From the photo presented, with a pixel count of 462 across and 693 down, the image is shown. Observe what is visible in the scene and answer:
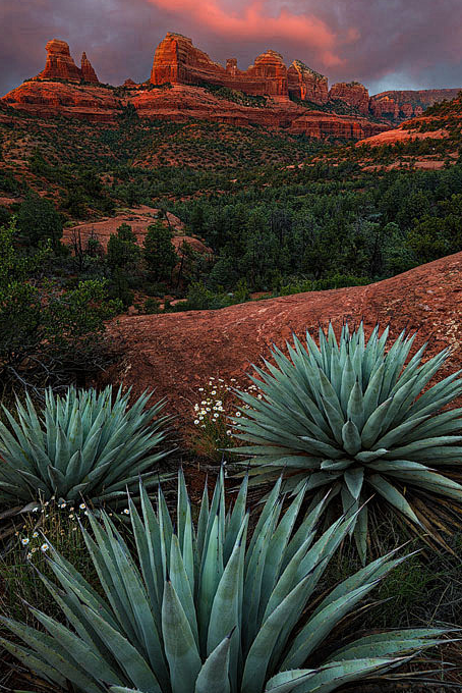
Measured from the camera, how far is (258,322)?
6037mm

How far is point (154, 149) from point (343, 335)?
239 ft

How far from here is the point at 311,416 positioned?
2957 millimetres

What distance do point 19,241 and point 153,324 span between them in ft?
63.7

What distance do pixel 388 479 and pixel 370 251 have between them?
2003cm

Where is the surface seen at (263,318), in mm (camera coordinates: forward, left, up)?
(6148, -487, 450)

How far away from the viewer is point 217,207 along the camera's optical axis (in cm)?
3772

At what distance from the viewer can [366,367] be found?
3.25 meters

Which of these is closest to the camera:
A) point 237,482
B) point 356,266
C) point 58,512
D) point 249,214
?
point 58,512

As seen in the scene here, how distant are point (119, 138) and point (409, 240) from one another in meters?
74.8

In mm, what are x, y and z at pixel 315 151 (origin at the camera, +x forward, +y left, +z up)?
(68682, -14891, 34421)

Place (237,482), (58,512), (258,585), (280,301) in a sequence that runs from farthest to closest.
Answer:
(280,301), (237,482), (58,512), (258,585)

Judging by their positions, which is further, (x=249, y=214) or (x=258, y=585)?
(x=249, y=214)

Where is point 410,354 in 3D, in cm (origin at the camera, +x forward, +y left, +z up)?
(452, -199, -7)

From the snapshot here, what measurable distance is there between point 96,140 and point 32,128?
14.5 m

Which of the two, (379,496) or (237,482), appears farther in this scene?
(237,482)

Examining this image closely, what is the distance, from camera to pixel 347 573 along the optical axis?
2077mm

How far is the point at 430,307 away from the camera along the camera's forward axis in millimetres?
4891

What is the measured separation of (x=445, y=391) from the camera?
3.06 metres

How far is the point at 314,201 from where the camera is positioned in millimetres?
33481

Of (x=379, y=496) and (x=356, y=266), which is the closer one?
(x=379, y=496)

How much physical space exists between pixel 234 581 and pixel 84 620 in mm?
717

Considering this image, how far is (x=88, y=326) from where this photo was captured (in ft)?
19.0
